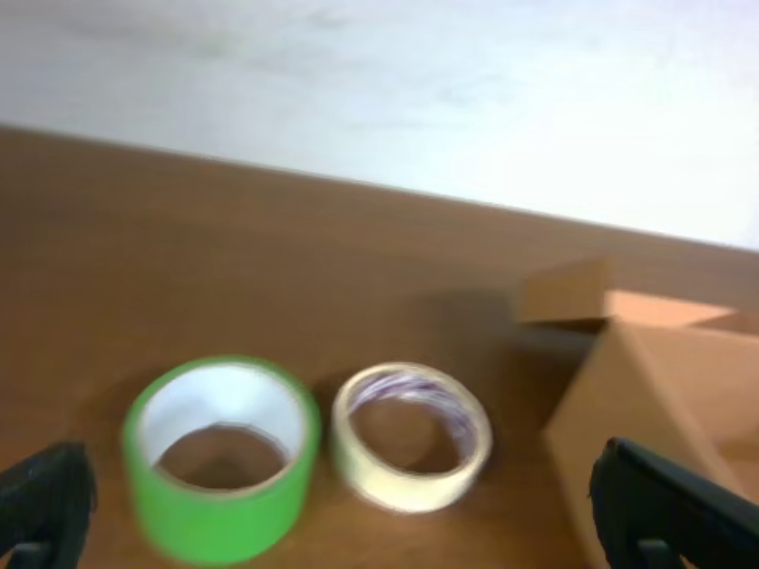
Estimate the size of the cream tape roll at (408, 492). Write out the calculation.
Real size ≈ 8.7 cm
Opposite edges: (332, 412), (482, 462)
Size in the image = sqrt((482 - 332)^2 + (462 - 412)^2) = 158 px
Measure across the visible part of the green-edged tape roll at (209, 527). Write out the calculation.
Real size ≈ 8.3 cm
Opposite edges: (125, 459), (313, 459)
Size in the image = 313 - 125 = 188 px
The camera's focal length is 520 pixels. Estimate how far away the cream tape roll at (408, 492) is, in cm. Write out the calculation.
Depth = focal length * real size / size in the image = 520 * 8.7 / 158 = 28.6 cm
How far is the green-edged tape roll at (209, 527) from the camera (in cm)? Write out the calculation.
Depth = focal length * real size / size in the image = 520 * 8.3 / 188 = 23.0 cm
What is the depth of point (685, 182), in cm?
61.2
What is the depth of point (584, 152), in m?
0.596
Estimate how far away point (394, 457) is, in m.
0.305
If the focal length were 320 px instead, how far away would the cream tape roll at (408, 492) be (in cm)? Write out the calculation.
Depth = focal length * real size / size in the image = 320 * 8.7 / 158 = 17.6 cm
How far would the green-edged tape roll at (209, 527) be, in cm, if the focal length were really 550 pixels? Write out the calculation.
Depth = focal length * real size / size in the image = 550 * 8.3 / 188 = 24.3 cm
